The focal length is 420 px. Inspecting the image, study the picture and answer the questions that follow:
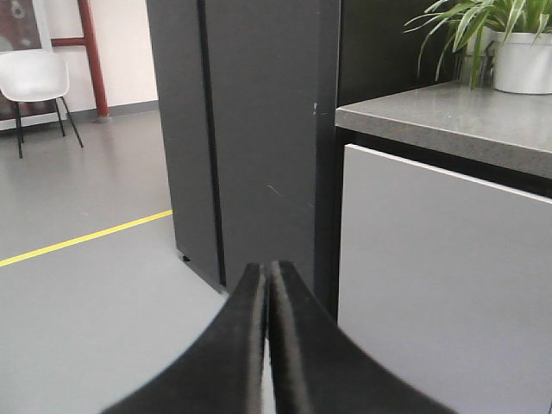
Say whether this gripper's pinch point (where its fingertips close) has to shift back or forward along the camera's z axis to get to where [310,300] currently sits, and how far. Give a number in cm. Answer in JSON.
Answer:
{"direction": "back", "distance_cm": 2.6}

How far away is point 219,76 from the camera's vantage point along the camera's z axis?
1.242 metres

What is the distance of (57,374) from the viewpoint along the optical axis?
1.285 metres

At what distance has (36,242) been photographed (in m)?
2.074

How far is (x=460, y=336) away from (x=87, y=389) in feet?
3.334

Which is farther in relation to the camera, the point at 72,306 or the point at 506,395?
the point at 72,306

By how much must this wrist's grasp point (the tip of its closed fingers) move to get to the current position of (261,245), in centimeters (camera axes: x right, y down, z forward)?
(-1.2, 14.3, 116.3)

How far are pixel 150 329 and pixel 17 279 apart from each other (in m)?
0.707

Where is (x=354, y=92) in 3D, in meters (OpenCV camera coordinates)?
(0.208, -0.225, 1.009)

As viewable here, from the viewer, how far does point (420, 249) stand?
0.806 metres

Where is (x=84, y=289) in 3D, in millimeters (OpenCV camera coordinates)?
(-709, 399, 1687)

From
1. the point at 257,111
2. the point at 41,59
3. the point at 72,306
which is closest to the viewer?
the point at 257,111

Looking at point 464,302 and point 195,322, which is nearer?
point 464,302

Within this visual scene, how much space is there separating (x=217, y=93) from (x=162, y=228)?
1061mm

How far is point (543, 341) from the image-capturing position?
66.6cm

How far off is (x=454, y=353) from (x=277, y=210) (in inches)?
21.58

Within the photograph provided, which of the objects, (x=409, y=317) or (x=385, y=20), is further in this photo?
(x=385, y=20)

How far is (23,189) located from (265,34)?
2.321 meters

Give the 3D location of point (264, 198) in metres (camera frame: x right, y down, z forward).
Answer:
(-0.004, 0.031, 1.211)

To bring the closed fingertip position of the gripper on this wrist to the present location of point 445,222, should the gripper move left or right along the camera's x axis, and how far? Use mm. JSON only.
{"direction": "right", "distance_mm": 313}

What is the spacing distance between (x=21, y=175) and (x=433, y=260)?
9.771 feet

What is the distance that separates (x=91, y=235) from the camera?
2.122m

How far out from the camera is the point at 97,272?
5.877 ft

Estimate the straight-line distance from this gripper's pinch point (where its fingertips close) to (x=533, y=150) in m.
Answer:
0.629

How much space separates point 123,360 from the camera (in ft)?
4.369

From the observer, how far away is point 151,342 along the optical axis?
1.396 metres

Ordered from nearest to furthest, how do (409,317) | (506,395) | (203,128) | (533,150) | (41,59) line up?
(533,150)
(506,395)
(409,317)
(203,128)
(41,59)
